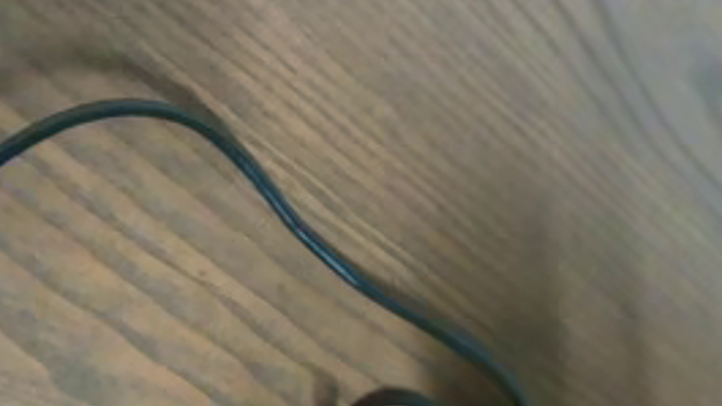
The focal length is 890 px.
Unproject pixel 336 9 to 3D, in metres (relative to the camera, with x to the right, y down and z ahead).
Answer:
(-0.009, -0.063, 0.302)

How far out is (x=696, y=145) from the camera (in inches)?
17.61

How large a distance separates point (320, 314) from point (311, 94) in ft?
0.242

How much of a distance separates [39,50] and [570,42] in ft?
0.742

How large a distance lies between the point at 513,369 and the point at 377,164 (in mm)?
112

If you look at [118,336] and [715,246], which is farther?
[715,246]

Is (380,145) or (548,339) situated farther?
(548,339)

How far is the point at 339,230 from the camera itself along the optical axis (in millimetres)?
306

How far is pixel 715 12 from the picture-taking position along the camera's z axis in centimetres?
45.2

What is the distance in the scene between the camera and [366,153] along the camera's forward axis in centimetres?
31.3

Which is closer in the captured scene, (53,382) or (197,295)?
(53,382)

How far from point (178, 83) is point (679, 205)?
27.1 centimetres

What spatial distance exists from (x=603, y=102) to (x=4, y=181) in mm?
261

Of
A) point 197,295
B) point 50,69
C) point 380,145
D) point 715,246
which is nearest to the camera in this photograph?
point 50,69

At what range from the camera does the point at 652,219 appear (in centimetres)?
42.8

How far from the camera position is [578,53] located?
387 mm

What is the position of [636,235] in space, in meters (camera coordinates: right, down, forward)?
(0.120, 0.016, 0.420)

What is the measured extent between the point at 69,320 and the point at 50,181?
1.57 inches

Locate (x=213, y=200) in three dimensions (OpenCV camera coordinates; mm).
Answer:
(-46, -1, 273)

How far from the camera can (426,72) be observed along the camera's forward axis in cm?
33.0

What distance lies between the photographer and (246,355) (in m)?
0.283

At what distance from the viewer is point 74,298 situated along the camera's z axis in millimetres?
243

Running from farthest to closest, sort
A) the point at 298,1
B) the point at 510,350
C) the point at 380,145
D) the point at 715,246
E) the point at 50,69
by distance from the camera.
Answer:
the point at 715,246, the point at 510,350, the point at 380,145, the point at 298,1, the point at 50,69
